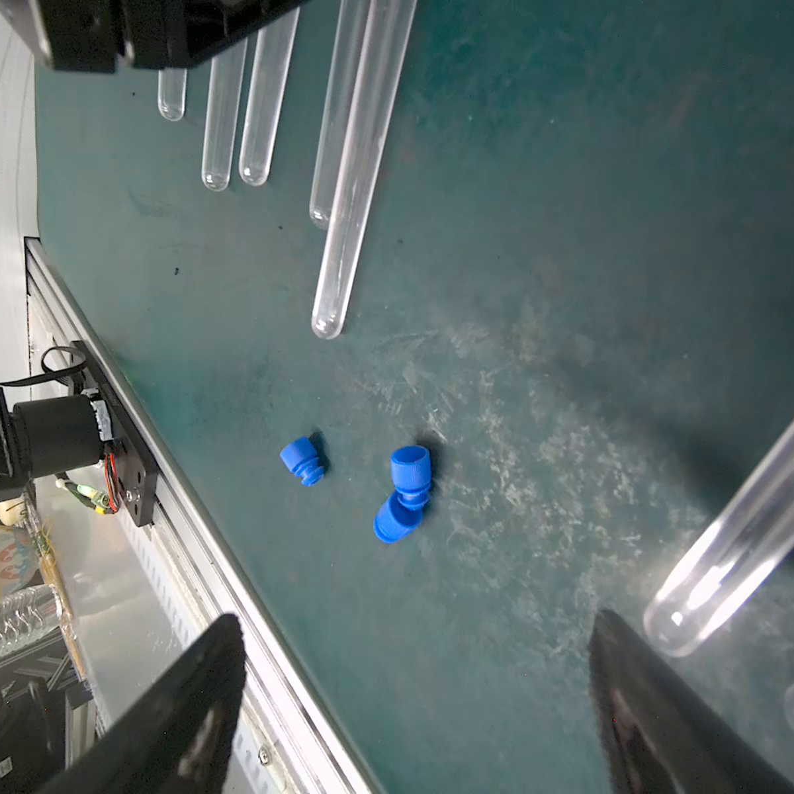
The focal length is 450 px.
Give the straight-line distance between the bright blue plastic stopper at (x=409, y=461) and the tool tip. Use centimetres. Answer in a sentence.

Distance from the claw tips to the bright blue plastic stopper at (x=409, y=461) is estimated at 7.7 cm.

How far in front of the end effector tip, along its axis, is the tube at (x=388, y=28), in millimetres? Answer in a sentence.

The remaining forward travel before the fingers are even with the tube at (x=388, y=28) is 141 mm.

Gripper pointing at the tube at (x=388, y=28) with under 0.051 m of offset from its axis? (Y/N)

N

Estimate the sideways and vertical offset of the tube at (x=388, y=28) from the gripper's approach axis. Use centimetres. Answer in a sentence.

Aligning the claw with the tube at (x=388, y=28) in the gripper frame takes 1.0 cm to the left and 12.5 cm up.

